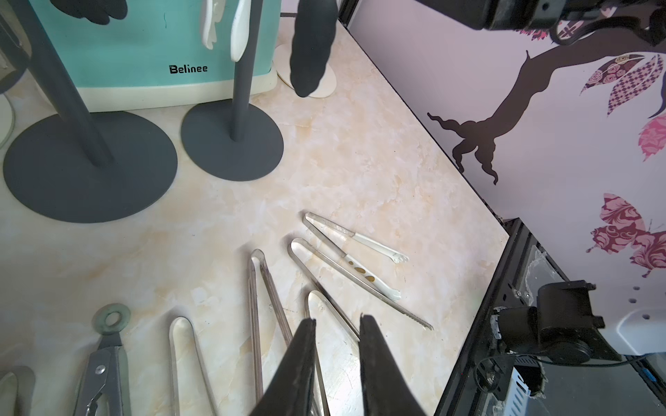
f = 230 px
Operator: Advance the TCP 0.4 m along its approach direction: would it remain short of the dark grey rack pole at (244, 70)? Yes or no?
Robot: No
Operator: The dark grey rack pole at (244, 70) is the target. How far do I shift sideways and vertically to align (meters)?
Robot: 0.098 left, 0.092 up
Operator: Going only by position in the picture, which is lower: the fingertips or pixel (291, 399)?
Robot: Pixel (291, 399)
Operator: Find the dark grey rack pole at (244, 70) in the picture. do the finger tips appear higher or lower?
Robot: Lower
